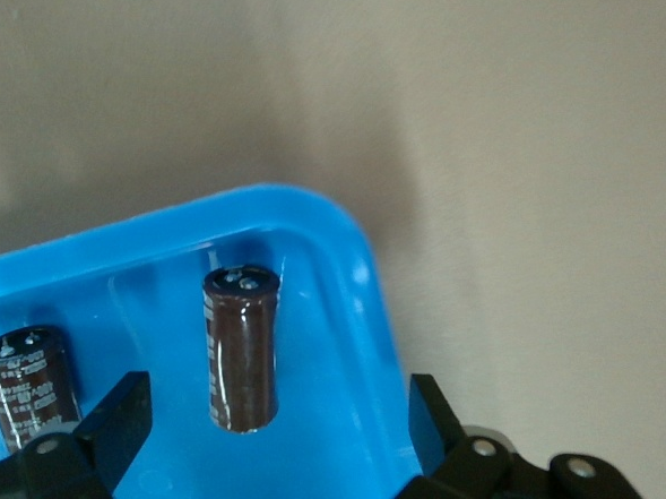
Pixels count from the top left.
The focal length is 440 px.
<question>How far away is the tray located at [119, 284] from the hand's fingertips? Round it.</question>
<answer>about 0.08 m</answer>
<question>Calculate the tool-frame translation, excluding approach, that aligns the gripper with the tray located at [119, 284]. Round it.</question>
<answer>left: 0.07 m, up: 0.04 m</answer>
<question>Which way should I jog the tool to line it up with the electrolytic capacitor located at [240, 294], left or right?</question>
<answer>left</answer>
